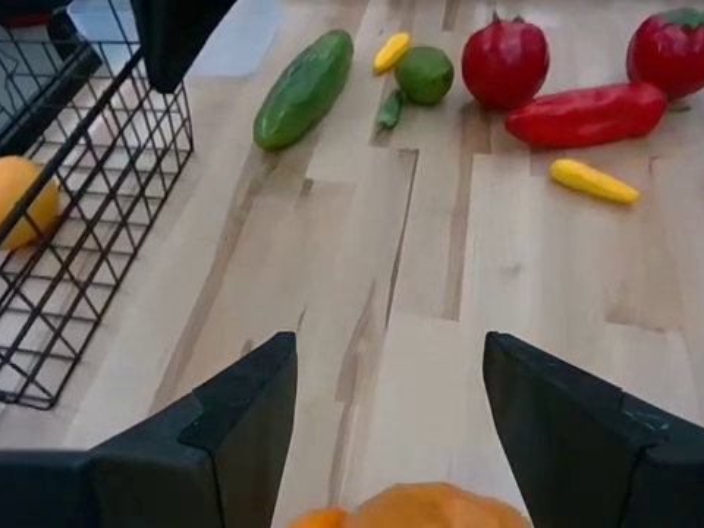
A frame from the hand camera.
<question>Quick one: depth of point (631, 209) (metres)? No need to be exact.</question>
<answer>0.34 m</answer>
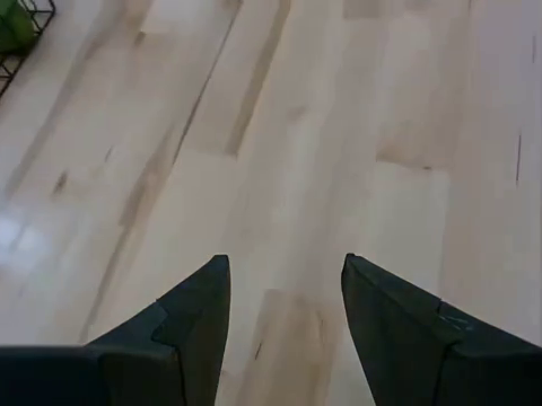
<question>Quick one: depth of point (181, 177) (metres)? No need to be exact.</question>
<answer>0.25 m</answer>
